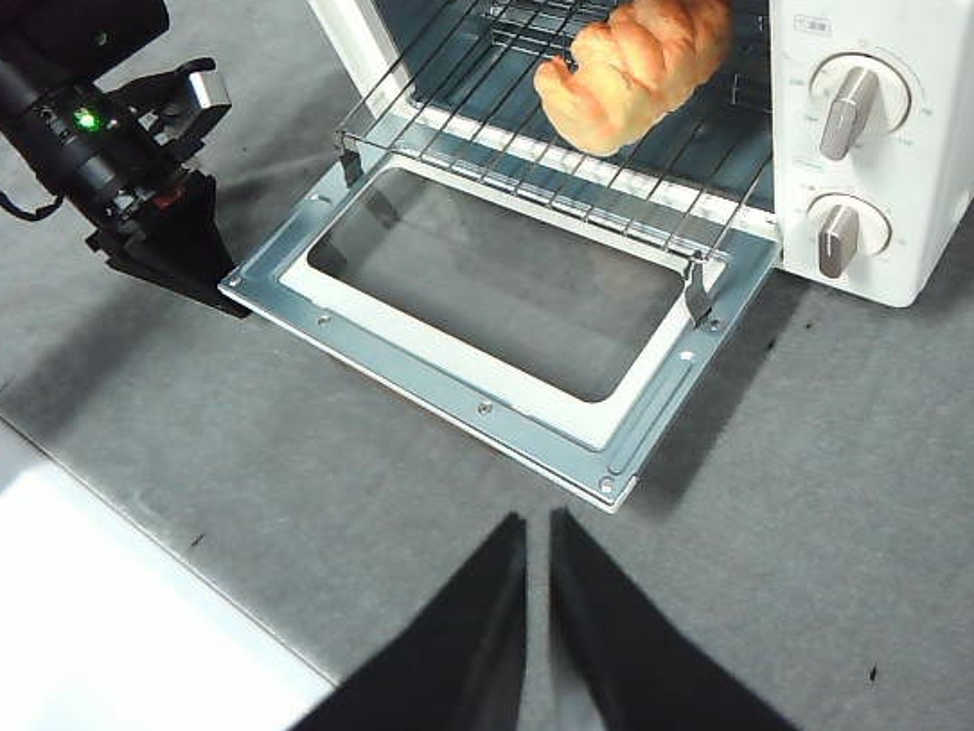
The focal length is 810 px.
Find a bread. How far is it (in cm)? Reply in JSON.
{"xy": [646, 58], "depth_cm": 39.4}
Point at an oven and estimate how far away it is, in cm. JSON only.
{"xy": [545, 291], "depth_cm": 49.2}
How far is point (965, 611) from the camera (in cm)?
34.0
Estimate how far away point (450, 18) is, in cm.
55.5
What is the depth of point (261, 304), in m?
0.488
